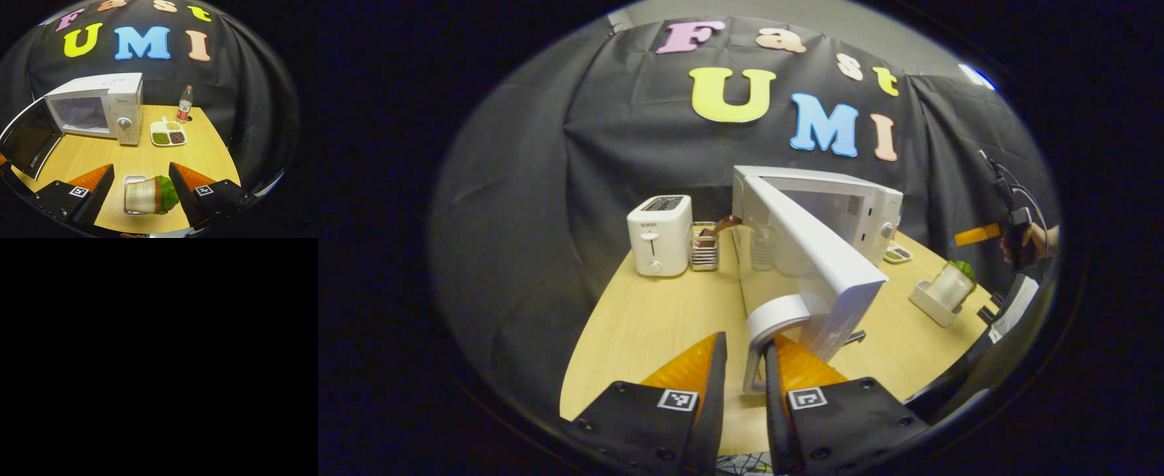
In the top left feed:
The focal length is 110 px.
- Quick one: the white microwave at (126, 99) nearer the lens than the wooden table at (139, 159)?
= Yes
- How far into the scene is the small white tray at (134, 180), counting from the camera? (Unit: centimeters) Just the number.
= 27.2
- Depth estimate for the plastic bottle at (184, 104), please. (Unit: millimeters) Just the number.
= 484
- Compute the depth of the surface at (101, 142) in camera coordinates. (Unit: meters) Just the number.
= 0.393
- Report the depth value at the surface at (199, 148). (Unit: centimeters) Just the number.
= 40.8
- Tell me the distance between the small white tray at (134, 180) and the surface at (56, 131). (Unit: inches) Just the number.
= 18.1
